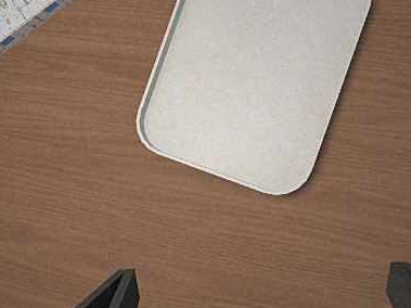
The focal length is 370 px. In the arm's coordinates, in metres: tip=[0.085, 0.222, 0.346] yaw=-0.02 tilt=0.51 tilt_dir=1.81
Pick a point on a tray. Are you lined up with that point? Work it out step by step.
Tray: pixel (254, 69)
Going straight down, the gripper lands at: (288, 206)
Error right in the picture ≈ -0.028 m
Error up in the picture ≈ 0.137 m
Picture right, in the arm's axes = (cos(yaw), sin(yaw)) = (cos(-0.02), sin(-0.02)) = (1.000, -0.020)
Picture up, in the arm's axes = (-sin(yaw), cos(yaw)) = (0.020, 1.000)
Move = error right * picture right + error up * picture up = -0.028 * (1.000, -0.020) + 0.137 * (0.020, 1.000) = (-0.025, 0.138) m
Target = tip + move = (0.085, 0.222) + (-0.025, 0.138) = (0.060, 0.360) m
Length of the move = sqrt((-0.025)^2 + 0.138^2) = 0.140 m
Lined up (within 0.02 m)? 0.140 >= 0.02, so no
